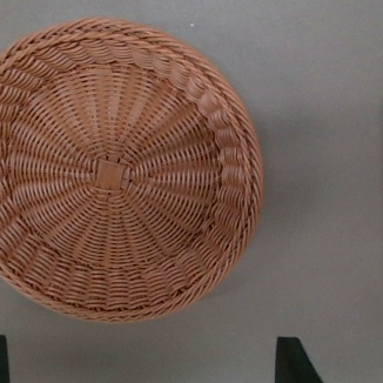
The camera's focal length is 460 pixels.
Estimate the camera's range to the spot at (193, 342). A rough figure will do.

Around 54 centimetres

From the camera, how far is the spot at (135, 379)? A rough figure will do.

Around 55 centimetres

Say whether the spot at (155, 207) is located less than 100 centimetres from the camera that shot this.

Yes

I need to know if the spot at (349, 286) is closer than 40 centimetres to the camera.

No

